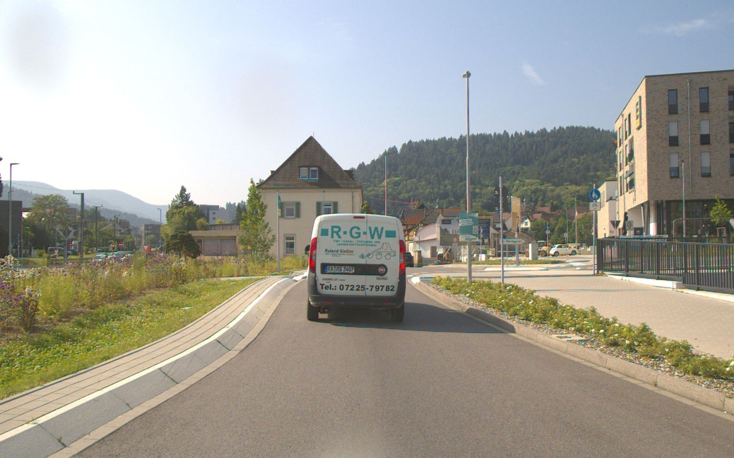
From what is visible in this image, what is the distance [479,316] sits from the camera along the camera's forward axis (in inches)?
496

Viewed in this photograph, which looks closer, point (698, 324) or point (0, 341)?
point (0, 341)

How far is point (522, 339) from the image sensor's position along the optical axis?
978cm

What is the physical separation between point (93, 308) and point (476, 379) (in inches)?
309

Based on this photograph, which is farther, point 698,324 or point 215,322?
point 698,324

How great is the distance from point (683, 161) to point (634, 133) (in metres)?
8.73

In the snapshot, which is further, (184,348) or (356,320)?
(356,320)

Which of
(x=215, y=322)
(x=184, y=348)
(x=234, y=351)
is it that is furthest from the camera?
(x=215, y=322)

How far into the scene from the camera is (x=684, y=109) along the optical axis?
65665 millimetres

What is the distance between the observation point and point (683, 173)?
65.6 metres

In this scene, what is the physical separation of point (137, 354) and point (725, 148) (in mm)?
69389

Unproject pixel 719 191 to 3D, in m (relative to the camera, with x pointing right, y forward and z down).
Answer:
(34.90, 64.69, -3.52)

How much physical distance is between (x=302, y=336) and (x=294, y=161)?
2657 inches

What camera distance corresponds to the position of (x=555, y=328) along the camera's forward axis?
10.2 meters

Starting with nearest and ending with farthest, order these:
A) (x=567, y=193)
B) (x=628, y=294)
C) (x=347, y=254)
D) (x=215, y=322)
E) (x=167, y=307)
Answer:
(x=215, y=322)
(x=347, y=254)
(x=167, y=307)
(x=628, y=294)
(x=567, y=193)

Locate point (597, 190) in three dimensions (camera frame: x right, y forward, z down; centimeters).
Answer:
(873, 2478, -138)

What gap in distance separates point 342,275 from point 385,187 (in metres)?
38.4

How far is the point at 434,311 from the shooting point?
13.4 m

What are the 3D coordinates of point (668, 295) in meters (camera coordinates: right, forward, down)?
(7.64, 16.54, 1.60)

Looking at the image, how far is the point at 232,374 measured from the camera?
7.05m

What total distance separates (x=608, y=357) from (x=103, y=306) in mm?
8738

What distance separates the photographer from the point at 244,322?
10.3 meters

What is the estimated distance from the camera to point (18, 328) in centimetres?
968
